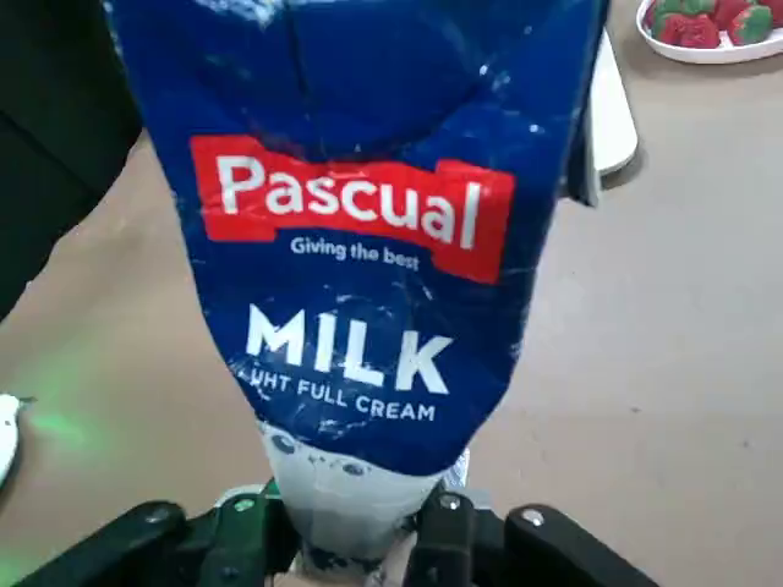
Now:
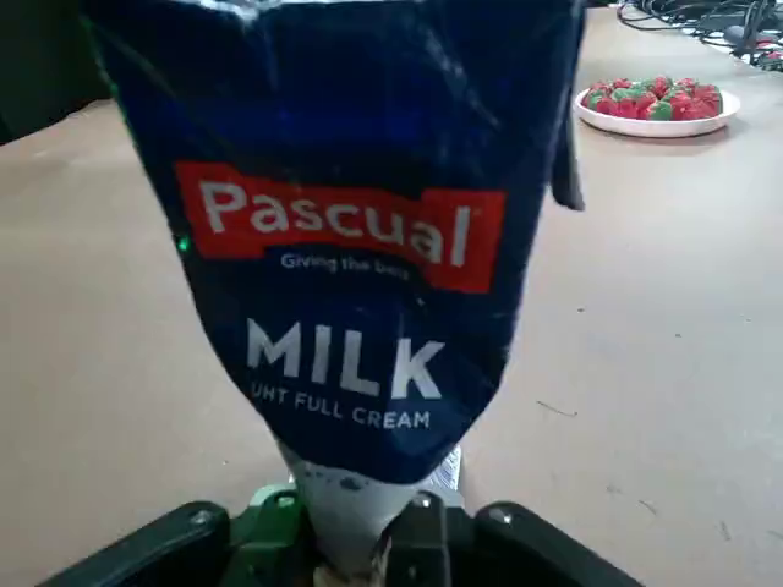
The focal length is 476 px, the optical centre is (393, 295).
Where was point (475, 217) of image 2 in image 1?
moved
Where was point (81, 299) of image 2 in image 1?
[192, 421]
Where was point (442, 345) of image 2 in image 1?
moved
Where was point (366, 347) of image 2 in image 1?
moved
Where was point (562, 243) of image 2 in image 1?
[616, 296]
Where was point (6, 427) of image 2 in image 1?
hidden
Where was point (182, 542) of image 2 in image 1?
on the gripper
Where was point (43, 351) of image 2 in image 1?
[180, 487]
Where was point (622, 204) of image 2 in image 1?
[691, 213]
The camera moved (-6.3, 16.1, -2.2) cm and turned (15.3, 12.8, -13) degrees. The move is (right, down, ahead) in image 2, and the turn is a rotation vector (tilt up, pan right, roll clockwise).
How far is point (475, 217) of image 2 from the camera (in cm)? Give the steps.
Same point in image 1: it moved, so can't triangulate
Depth ≈ 6.3 cm
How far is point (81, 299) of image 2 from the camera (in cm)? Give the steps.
Same point in image 1: (192, 421)
Lens distortion: small
Without the rotation = (192, 421) rotated by (-15.3, -12.8, 13) degrees = (-30, 524)
Parallax in y = 524 - 299 = 225 px
Pixels from centre = 524 - 295 = 229 px
Depth = (focal length × move down - pixels from centre × move ahead) / parallax = (476 × 16.1 - 229 × (-2.2)) / 225 = (7663.6 - (-503.8)) / 225 = 8167.4 / 225 = 36.3 cm
